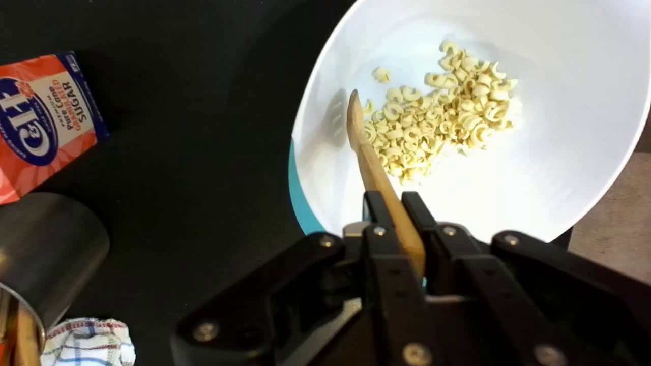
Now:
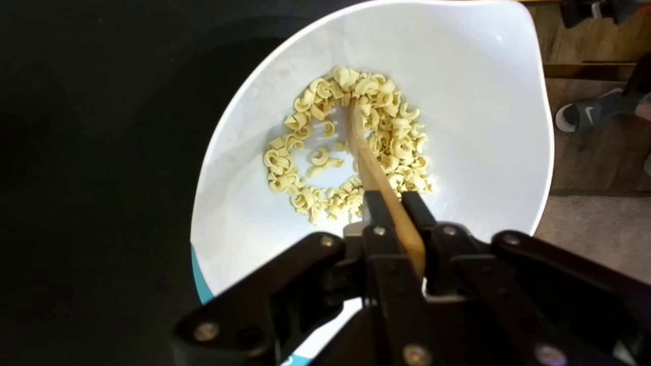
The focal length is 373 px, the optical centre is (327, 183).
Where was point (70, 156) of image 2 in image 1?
[178, 90]
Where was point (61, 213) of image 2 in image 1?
[172, 141]
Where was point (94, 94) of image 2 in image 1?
[196, 33]
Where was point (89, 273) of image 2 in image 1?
[194, 194]
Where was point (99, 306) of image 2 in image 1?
[203, 223]
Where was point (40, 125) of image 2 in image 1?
[155, 63]
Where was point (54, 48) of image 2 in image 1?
out of view
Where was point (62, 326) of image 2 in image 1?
[175, 238]
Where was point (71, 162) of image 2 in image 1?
[178, 96]
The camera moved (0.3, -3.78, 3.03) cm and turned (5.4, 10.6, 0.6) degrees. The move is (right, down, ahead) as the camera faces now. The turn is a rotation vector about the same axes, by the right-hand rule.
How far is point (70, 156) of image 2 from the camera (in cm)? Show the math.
Same point in image 1: (178, 90)
Lens distortion: small
Corrected for the turn = (178, 90) rotated by (-5.4, -10.6, -0.6) degrees = (94, 122)
Parallax in y = 122 - 156 = -34 px
Pixels from centre = 122 - 183 = -61 px
Depth = (focal length × move down - pixels from centre × move ahead) / parallax = (373 × (-3.78) - (-61) × 3.03) / (-34) = (-1409.94 - (-184.83)) / (-34) = -1225.11 / (-34) = 36.0 cm
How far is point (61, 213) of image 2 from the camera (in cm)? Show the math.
Same point in image 1: (172, 141)
Lens distortion: small
Corrected for the turn = (172, 141) rotated by (-5.4, -10.6, -0.6) degrees = (84, 176)
Parallax in y = 176 - 213 = -37 px
Pixels from centre = 176 - 183 = -7 px
Depth = (focal length × move down - pixels from centre × move ahead) / parallax = (373 × (-3.78) - (-7) × 3.03) / (-37) = (-1409.94 - (-21.21)) / (-37) = -1388.73 / (-37) = 37.5 cm
